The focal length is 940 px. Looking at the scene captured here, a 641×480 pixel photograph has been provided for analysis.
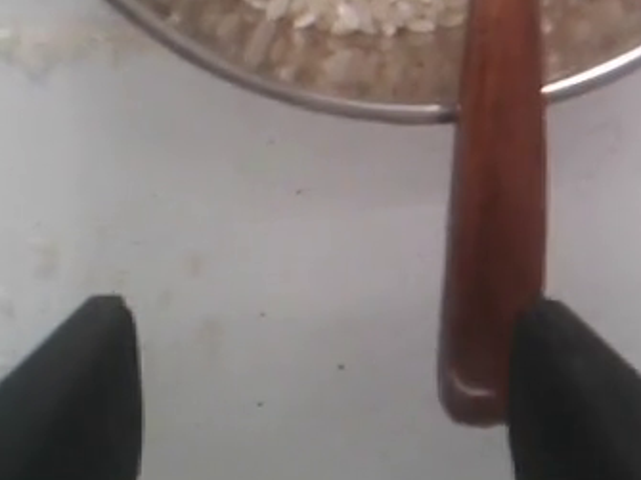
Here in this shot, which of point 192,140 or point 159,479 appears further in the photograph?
point 192,140

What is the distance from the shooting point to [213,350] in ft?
0.774

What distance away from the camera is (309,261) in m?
0.231

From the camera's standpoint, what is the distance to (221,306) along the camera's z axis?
0.232 m

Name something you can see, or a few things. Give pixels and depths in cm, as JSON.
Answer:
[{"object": "spoon handle", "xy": [498, 125], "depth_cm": 13.8}]

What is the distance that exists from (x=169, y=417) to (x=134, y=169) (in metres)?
0.110

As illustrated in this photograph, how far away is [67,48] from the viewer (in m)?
0.201

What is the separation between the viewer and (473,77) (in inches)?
5.46

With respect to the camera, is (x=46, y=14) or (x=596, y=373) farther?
(x=46, y=14)

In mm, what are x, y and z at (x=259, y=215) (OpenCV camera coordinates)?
(-15, -6, 224)

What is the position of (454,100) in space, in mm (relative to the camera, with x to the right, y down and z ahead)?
(21, -22, 146)

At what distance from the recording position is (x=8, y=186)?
211 millimetres

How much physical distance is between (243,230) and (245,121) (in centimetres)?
2.7

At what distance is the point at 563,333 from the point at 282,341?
0.452 ft

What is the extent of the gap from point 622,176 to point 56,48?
0.459 feet

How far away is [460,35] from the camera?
152 millimetres

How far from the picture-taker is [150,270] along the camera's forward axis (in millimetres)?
225

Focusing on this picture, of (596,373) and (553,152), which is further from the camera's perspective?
(553,152)
